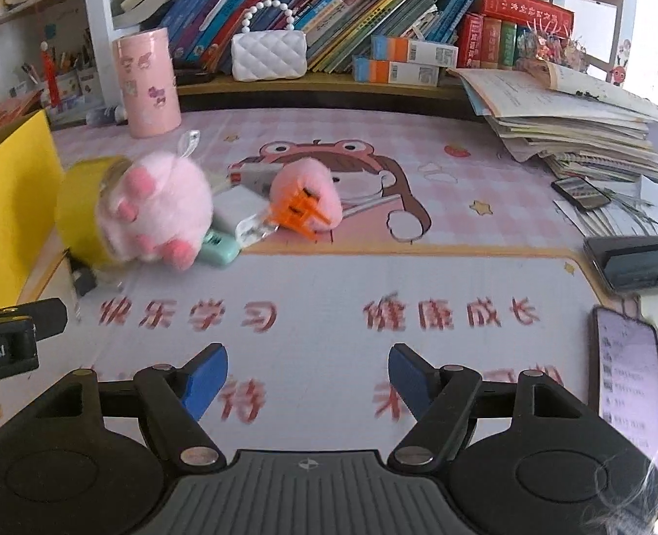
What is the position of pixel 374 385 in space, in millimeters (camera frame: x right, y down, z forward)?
(28, 71, 213)

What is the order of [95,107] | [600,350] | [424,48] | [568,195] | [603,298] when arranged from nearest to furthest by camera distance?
1. [600,350]
2. [603,298]
3. [568,195]
4. [424,48]
5. [95,107]

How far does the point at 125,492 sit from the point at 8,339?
3.46 inches

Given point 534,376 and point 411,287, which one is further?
point 411,287

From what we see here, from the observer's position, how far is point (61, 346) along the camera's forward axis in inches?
8.44

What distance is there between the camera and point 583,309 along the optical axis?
0.258 metres

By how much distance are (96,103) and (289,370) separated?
799 millimetres

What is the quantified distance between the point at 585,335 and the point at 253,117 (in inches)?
20.78

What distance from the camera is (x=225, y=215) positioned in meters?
0.292

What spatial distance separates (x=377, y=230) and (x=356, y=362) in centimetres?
13.8

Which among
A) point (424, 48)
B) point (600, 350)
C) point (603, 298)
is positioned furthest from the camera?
point (424, 48)

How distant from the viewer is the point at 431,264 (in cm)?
29.4

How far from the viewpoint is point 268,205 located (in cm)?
30.2

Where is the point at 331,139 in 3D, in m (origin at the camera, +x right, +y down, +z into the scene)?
(0.005, -0.173, 0.471)

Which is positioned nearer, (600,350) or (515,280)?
(600,350)

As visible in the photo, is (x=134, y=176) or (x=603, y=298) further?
(x=603, y=298)

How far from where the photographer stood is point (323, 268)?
287mm

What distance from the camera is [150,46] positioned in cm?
40.2

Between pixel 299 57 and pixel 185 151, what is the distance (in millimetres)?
410

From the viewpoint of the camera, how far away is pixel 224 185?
1.073 ft

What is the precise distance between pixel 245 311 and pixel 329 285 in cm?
6.5

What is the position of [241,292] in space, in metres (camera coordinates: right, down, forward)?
(-0.065, 0.019, 0.265)

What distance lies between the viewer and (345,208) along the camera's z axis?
0.347m
